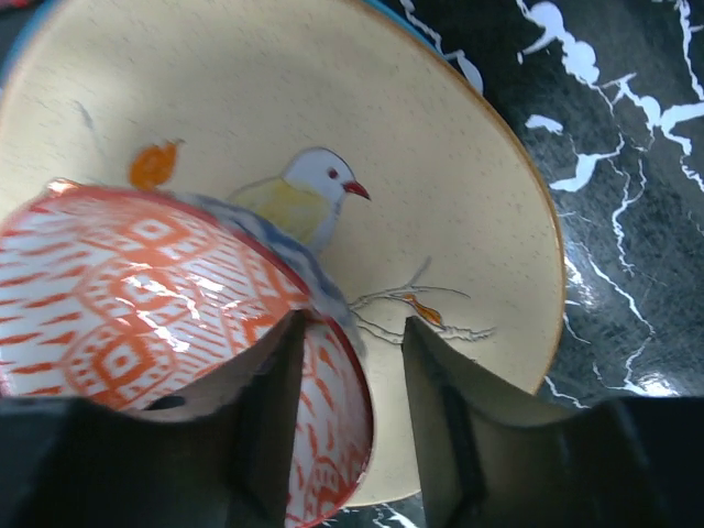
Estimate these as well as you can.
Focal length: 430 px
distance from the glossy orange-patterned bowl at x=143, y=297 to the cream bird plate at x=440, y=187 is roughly 10.0 centimeters
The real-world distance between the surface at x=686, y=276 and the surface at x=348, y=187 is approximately 12.2 centimeters.
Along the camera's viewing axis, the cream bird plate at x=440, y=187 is 12.6 centimeters out.
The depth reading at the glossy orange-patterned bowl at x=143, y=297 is 13.9 centimeters.
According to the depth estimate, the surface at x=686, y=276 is 14.9 centimeters from the camera.
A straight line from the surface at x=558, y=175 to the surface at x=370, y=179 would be 6.4 centimeters long.
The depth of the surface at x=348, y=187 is 13.8 centimeters.
